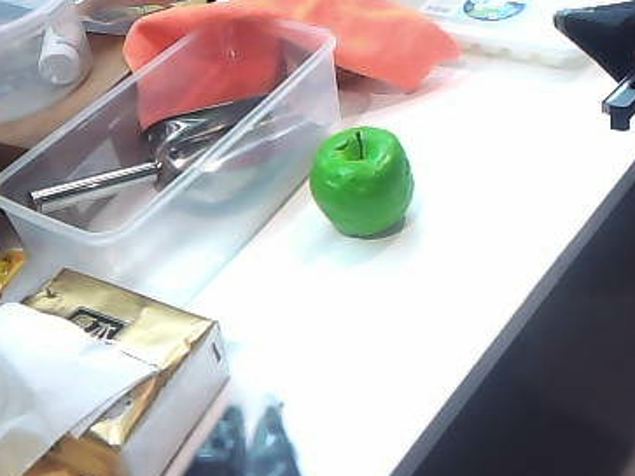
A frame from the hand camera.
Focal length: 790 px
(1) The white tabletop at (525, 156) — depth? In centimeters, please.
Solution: 67.0 centimeters
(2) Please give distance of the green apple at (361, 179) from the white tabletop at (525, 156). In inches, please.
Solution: 6.8 inches
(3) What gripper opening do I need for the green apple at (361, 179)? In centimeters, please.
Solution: 7.8 centimeters
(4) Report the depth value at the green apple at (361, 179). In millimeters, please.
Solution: 573 millimeters
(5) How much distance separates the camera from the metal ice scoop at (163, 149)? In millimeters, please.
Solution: 673 millimeters
